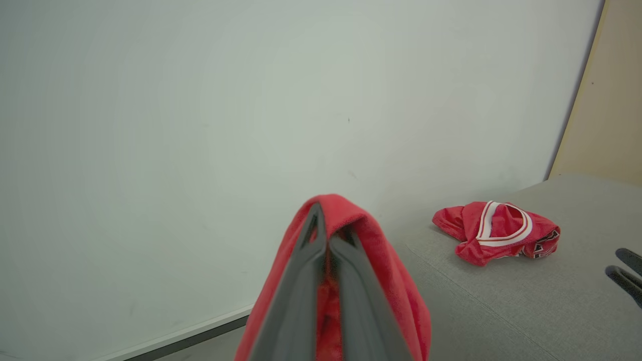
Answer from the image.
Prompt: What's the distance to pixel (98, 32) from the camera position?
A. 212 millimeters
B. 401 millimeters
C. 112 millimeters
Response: B

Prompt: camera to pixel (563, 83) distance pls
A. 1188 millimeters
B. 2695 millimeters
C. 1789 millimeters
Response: A

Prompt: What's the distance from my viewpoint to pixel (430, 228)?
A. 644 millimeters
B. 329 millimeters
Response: A

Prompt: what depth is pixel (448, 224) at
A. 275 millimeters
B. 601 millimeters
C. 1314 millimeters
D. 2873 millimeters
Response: B

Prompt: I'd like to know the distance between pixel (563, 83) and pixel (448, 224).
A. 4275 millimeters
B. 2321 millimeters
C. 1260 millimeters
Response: C

